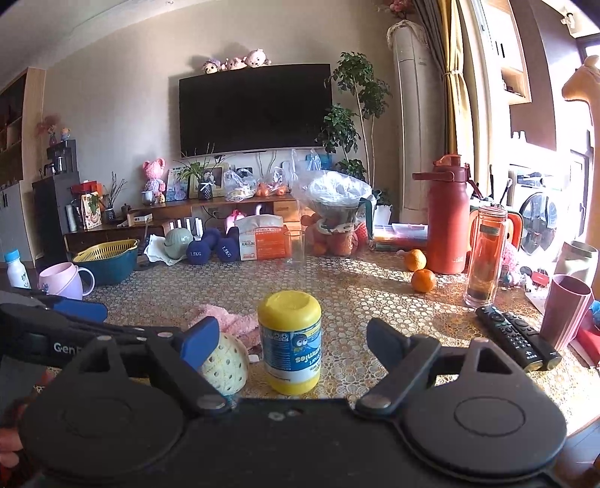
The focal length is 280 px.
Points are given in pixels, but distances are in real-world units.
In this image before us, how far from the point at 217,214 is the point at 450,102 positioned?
1.867 metres

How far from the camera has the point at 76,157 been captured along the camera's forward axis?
2002 millimetres

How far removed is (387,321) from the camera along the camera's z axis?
41.0 centimetres

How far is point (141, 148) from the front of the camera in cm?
200.7

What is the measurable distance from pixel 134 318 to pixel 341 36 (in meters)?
2.268

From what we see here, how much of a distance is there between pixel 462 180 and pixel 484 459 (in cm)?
59.9

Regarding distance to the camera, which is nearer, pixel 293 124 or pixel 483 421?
pixel 483 421

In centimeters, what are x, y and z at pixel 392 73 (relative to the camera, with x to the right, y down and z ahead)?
(75.1, -140.7, 171.1)

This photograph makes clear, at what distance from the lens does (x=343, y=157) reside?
6.400 ft

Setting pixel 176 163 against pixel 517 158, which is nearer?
pixel 517 158

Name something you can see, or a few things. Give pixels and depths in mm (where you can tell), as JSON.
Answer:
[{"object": "towel", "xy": [225, 319], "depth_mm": 365}, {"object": "plush toy", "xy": [227, 362], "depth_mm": 260}, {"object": "maroon cup", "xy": [568, 310]}]

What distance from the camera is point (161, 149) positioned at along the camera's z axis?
2014mm

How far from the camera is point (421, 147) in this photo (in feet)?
5.211

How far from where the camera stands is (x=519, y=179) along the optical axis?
1.345 metres

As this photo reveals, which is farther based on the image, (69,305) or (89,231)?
(89,231)

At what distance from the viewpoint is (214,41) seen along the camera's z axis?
5.606 ft

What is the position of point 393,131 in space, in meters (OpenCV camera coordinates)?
(0.701, -0.891, 1.767)

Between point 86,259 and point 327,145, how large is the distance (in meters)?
1.619
